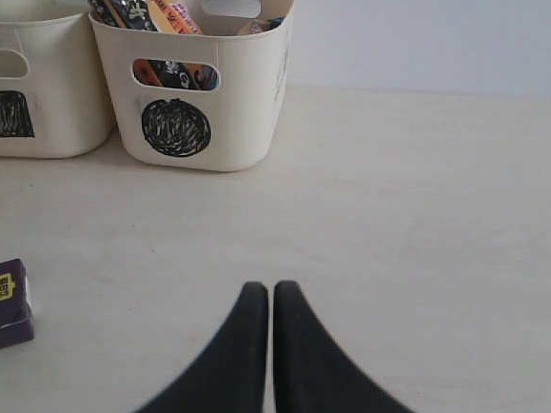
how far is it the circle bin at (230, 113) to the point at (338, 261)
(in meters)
That's roughly 0.166 m.
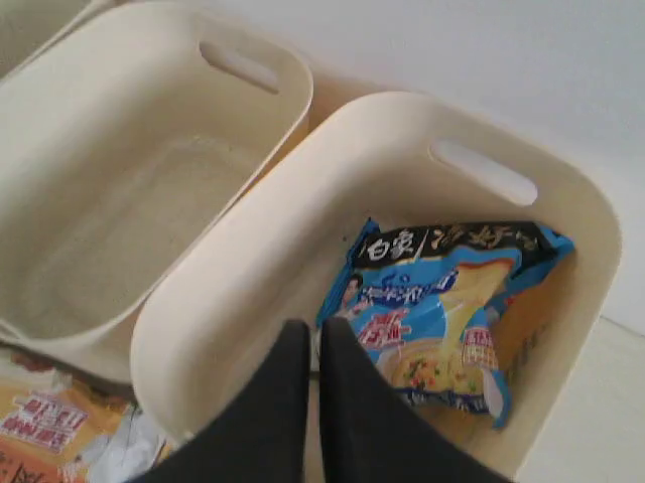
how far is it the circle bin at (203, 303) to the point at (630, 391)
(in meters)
That's roughly 0.307 m.
